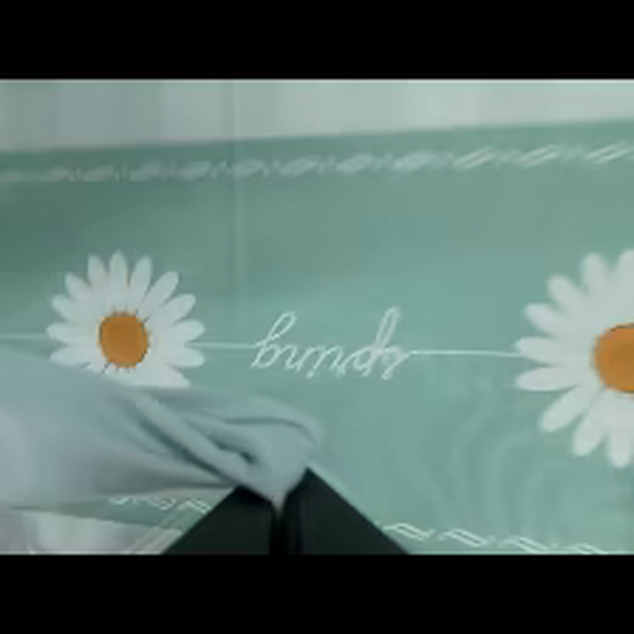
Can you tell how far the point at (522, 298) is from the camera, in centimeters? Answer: 37.9 centimeters from the camera.
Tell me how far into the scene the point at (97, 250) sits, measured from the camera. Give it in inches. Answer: I'd say 17.5 inches.
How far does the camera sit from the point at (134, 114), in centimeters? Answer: The point at (134, 114) sits about 42.9 centimeters away.
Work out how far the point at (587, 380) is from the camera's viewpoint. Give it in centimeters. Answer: About 37.3 centimeters.
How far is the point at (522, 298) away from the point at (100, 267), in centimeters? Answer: My estimate is 27.3 centimeters.
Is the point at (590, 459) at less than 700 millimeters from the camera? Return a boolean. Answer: true
